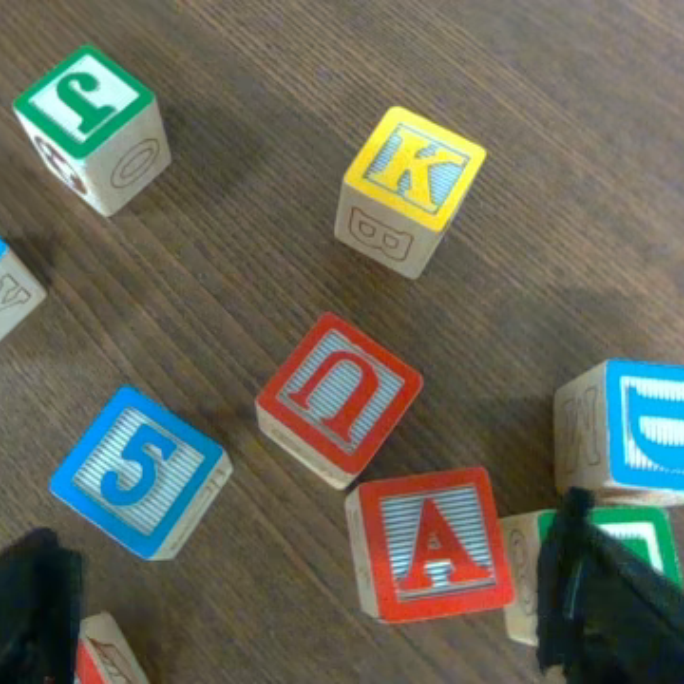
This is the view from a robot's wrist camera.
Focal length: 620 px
(1) How wide does the yellow cube at (411, 171) measure?
Options: 6.6 centimetres | 3.0 centimetres | 14.4 centimetres | 31.4 centimetres
Solution: 3.0 centimetres
